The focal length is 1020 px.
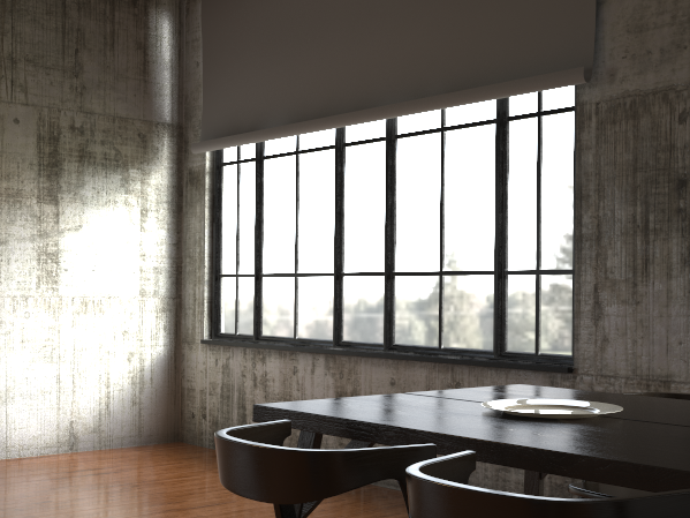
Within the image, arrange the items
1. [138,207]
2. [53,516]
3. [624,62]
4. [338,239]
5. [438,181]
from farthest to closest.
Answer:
1. [138,207]
2. [338,239]
3. [438,181]
4. [53,516]
5. [624,62]

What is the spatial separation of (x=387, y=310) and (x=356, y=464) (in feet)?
15.7

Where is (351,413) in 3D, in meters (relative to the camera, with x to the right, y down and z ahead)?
(0.03, 0.57, 3.74)

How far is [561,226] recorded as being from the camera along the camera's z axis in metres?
6.53

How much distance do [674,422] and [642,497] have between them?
1350 millimetres

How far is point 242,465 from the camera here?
3092 millimetres

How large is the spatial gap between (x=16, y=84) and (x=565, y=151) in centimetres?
491

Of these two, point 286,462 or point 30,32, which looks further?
point 30,32

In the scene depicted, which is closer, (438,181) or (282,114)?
(438,181)

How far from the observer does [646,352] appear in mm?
5892

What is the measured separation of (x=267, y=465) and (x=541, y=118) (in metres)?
4.26

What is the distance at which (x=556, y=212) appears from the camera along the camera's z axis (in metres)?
6.56

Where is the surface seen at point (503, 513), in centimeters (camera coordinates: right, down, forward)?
(36, 58, 230)

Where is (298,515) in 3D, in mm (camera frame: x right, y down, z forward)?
(-176, 977, 3883)

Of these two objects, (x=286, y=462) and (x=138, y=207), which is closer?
(x=286, y=462)

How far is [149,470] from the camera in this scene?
825 cm

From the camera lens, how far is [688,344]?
5.69 m

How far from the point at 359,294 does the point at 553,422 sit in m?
4.56

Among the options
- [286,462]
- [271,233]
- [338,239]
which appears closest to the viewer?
[286,462]

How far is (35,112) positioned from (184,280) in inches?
81.5

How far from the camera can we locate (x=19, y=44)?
891cm

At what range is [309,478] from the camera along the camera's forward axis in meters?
2.93

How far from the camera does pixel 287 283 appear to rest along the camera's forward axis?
8.76 metres
